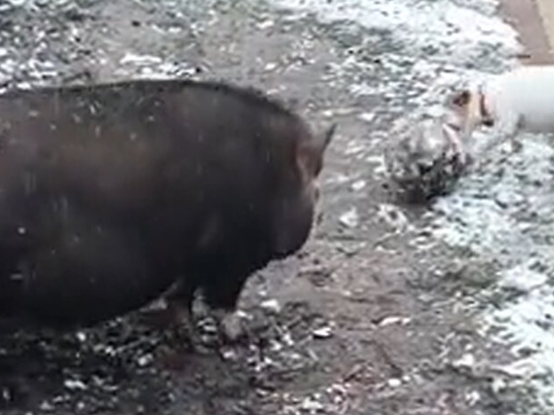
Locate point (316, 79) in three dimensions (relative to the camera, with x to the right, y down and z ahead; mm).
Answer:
(179, -581, 7312)

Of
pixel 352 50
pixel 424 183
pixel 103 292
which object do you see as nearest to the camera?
pixel 103 292

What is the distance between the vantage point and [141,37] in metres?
7.77

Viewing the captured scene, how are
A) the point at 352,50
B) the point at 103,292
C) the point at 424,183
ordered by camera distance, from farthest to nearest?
the point at 352,50, the point at 424,183, the point at 103,292

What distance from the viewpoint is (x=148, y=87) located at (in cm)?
478

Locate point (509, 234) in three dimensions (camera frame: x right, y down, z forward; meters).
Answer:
(0.83, 0.10, 5.76)

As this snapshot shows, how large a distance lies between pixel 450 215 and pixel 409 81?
146 centimetres

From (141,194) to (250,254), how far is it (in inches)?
18.1

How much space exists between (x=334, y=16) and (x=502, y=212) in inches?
99.4

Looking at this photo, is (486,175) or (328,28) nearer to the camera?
(486,175)

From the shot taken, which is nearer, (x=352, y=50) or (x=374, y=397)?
(x=374, y=397)

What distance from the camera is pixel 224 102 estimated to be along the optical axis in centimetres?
476

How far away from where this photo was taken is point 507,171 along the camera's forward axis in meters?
6.28

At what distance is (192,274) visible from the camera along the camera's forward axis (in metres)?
4.78

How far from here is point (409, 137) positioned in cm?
614

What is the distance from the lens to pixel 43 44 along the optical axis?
7.55m

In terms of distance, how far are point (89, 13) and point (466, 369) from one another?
3822mm

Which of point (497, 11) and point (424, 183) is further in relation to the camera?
point (497, 11)

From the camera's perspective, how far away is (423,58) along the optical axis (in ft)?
24.6

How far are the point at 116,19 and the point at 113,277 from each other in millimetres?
3736

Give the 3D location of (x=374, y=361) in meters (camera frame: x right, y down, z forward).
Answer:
(0.30, 0.47, 4.92)

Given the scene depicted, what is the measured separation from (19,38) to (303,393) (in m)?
3.42

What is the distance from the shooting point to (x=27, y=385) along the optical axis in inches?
183
